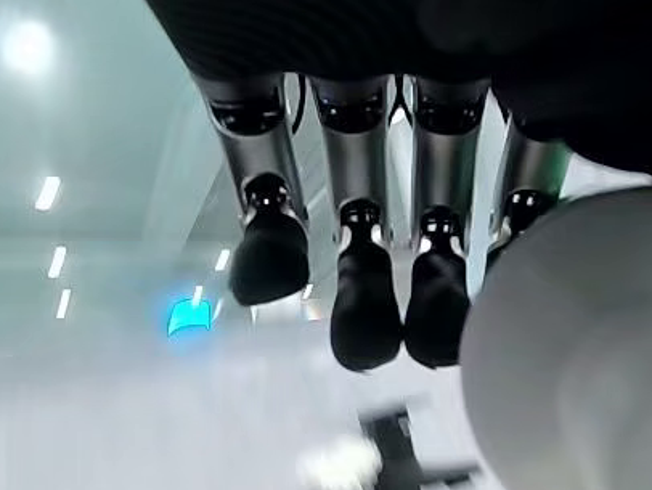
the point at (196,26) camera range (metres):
0.08
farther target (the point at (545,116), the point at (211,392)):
point at (211,392)
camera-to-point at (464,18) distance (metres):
0.06
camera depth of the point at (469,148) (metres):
0.13
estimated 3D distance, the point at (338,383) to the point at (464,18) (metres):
0.54
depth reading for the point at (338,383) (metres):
0.57
